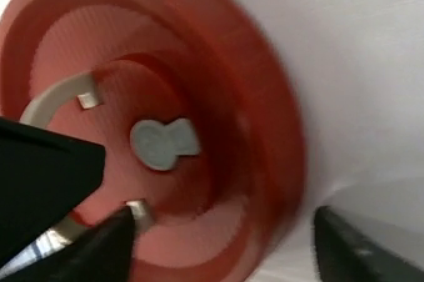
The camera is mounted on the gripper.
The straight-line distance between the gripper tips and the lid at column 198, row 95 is 0.04 m.
